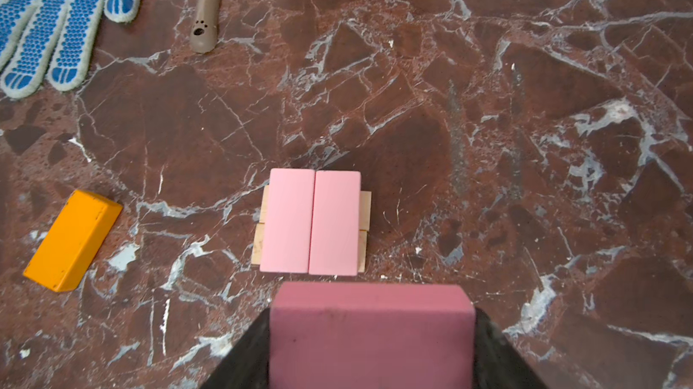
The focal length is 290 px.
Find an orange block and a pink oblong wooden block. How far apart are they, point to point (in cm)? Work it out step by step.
Orange block: pixel (61, 260), depth ≈ 19.1 cm
Pink oblong wooden block: pixel (286, 242), depth ≈ 18.0 cm
Gap across the image ≈ 15.4 cm
Depth gap = 19.1 - 18.0 = 1.1 cm
Distance = √(gap across the image² + depth gap²) = √(15.4² + 1.1²) = 15.4 cm
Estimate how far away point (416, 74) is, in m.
0.237
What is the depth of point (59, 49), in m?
0.242
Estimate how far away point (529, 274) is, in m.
0.199
